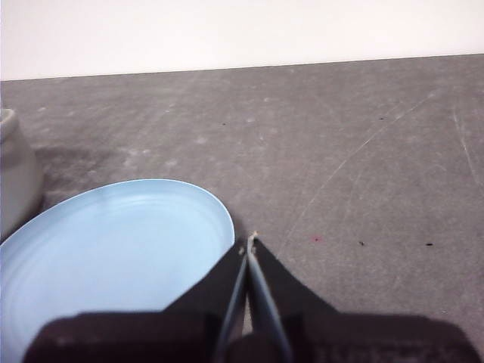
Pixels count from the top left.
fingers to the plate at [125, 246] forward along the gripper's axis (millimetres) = 152
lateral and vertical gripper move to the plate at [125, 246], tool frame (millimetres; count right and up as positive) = (-111, -95)
